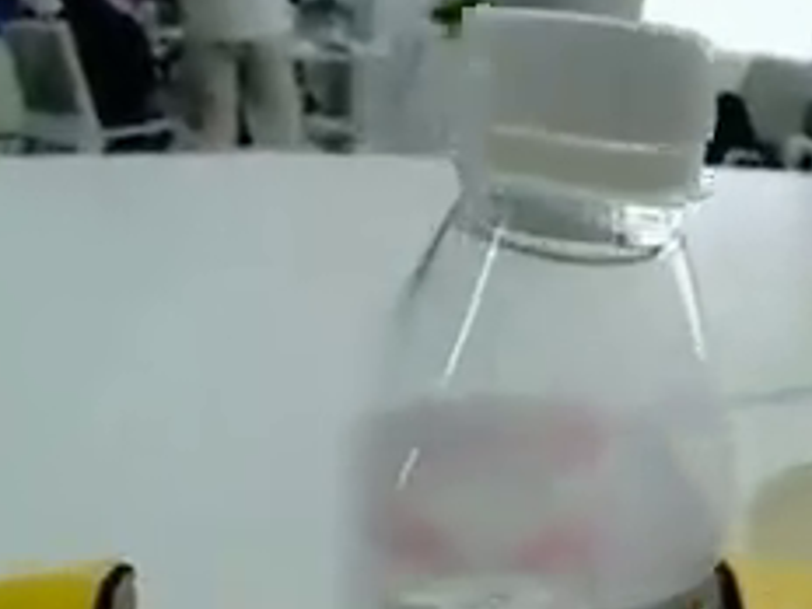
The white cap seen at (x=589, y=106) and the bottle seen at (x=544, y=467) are thirty-nine millimetres apart.
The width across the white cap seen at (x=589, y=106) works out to eighteen millimetres.
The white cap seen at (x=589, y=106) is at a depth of seventy-four millimetres.
